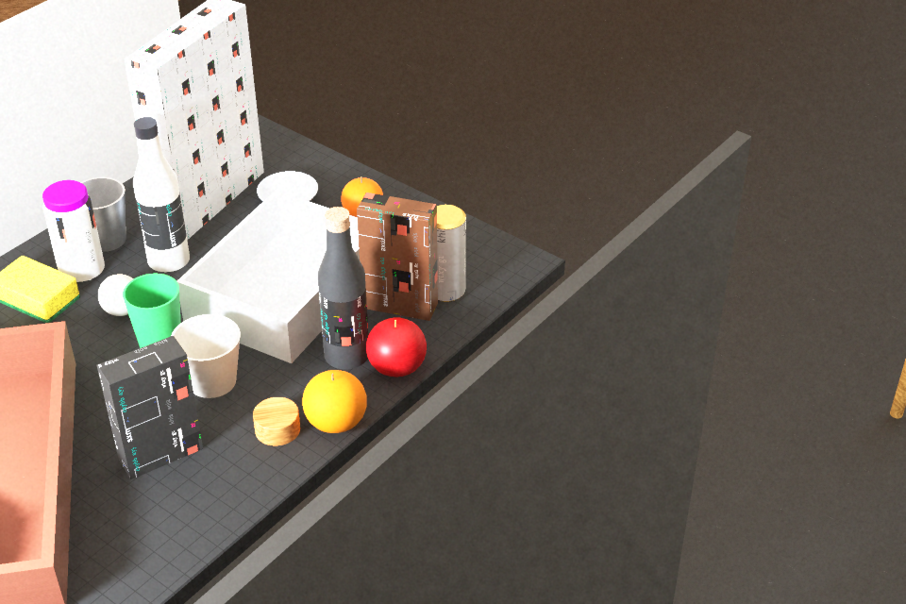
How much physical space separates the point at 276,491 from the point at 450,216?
1.442 ft

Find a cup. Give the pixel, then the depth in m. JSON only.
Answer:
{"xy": [153, 307], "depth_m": 1.794}

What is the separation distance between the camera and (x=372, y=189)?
2007 millimetres

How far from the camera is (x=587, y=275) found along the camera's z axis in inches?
57.29

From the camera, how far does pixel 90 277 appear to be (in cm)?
192.2

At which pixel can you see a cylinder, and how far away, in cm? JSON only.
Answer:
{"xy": [276, 421], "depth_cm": 167.9}

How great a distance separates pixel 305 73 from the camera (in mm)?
4164

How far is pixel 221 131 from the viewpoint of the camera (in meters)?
1.989

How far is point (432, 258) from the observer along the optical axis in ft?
5.952

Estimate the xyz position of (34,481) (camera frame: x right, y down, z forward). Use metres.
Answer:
(-0.501, 0.215, 1.641)

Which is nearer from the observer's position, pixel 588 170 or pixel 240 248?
pixel 240 248

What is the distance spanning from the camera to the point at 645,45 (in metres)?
4.287

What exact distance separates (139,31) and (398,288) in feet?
2.327

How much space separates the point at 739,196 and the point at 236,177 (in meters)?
0.773

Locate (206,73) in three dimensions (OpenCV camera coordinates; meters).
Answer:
(-0.344, -0.319, 1.910)

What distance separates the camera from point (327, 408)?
1.658m

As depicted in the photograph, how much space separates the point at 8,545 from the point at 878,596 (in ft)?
5.800

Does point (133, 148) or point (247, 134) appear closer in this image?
point (247, 134)

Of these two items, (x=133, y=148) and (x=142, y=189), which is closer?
(x=142, y=189)
